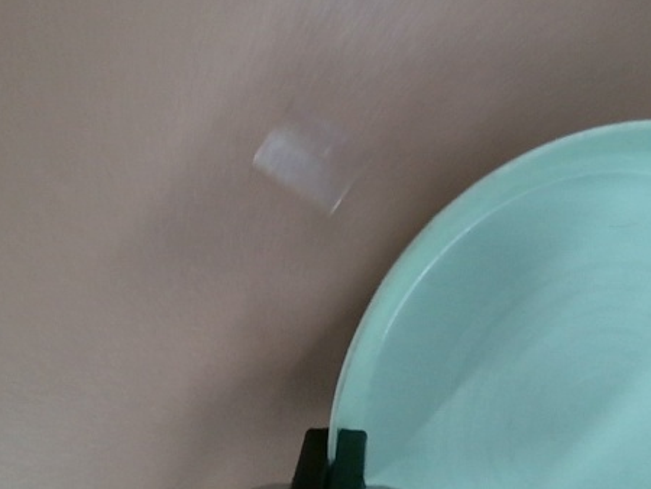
In this image, the depth of the green plate near (596,362) is roughly eighteen centimetres.
The spot at (352,408) lies at roughly sixteen centimetres from the camera.
Seen from the camera, the spot at (534,388) lies at a depth of eighteen centimetres.
